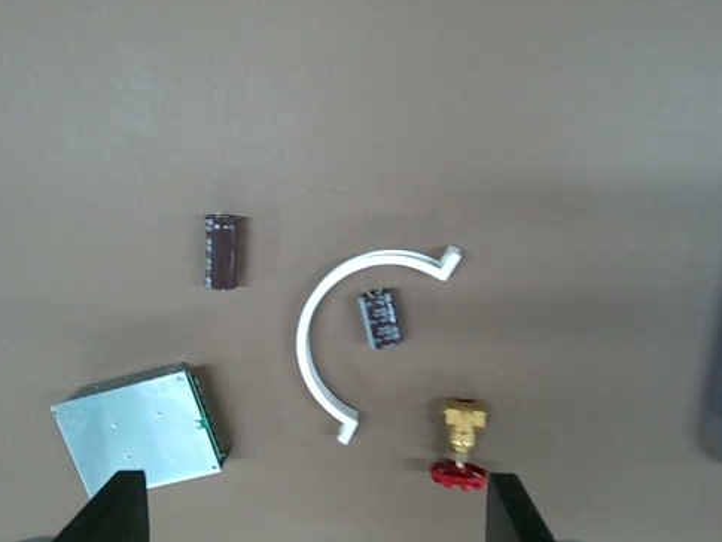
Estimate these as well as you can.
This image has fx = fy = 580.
What's the range from the camera to the spot at <518, 146>? (Unit: centimetres) Answer in JSON. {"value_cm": 48.0}
Camera-to-spot at <20, 262> range? (Unit: centimetres) Answer in JSON. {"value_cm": 51.2}
How much distance separates the camera from the spot at <570, 457>? (Unit: centimetres) Answer in JSON. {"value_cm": 53.1}
I'd like to know the distance between the spot at <20, 262> and the spot at <337, 163>. (Unit: centimetres) Answer in JSON. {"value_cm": 30.0}
